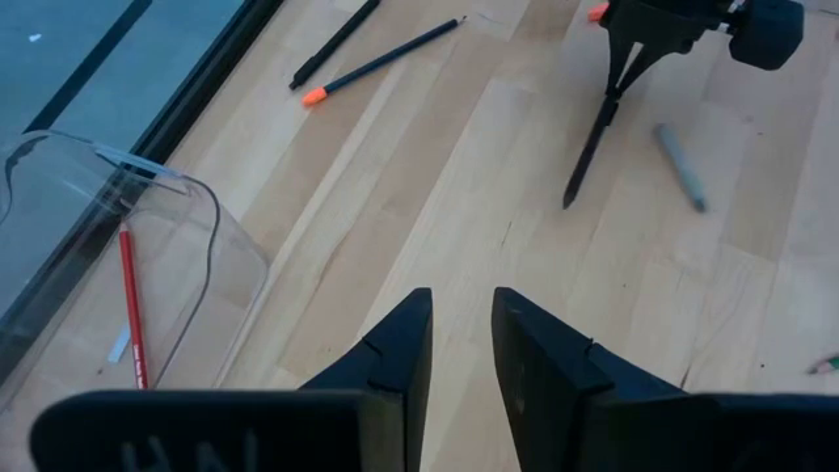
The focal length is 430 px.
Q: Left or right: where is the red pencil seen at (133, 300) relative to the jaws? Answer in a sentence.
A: Relative to the end effector, the red pencil seen at (133, 300) falls on the left.
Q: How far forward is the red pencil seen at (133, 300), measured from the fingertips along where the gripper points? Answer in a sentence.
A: In the pointing direction, the distance still to close between the jaws and the red pencil seen at (133, 300) is 21.4 cm.
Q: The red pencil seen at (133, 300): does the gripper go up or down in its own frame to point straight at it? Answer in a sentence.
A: In the gripper frame, the vertical direction toward the red pencil seen at (133, 300) is down.
